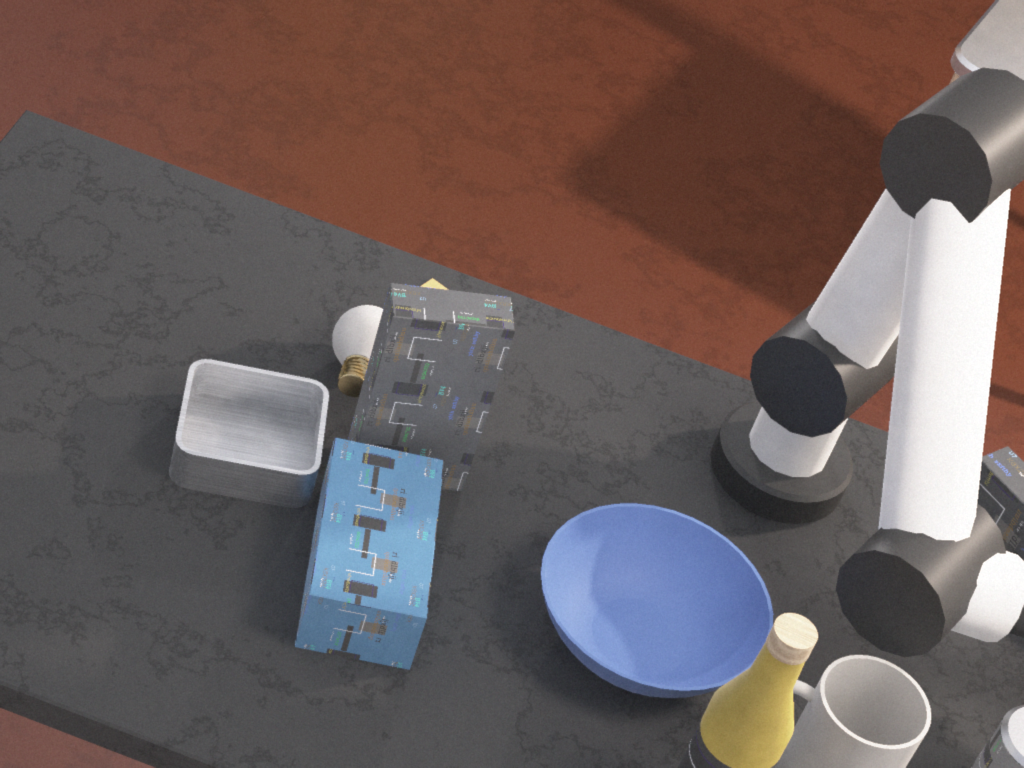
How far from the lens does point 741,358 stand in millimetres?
3193

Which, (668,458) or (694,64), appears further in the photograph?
(694,64)

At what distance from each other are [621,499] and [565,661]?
0.621ft

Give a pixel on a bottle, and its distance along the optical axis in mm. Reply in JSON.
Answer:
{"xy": [755, 704], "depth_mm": 1463}

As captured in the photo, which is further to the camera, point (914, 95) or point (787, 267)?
point (914, 95)

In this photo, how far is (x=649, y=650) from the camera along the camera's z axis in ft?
5.575

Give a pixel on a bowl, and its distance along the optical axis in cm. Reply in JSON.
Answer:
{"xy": [654, 600], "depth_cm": 173.7}

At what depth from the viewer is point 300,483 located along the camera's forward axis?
5.586 ft

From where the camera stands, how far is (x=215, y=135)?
3.269 meters

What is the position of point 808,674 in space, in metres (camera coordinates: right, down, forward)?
(0.234, 0.229, 1.727)

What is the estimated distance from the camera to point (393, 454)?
1.702 metres

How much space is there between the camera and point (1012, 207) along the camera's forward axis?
363.8cm

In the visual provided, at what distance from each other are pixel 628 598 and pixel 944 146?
0.436 m

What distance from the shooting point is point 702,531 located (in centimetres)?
173.8

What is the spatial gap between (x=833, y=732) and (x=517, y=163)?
6.371 feet

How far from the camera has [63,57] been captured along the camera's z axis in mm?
3315

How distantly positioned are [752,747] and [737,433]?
1.422ft

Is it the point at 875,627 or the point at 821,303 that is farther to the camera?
the point at 821,303

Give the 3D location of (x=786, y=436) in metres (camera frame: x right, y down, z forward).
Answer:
(0.227, 0.043, 1.809)
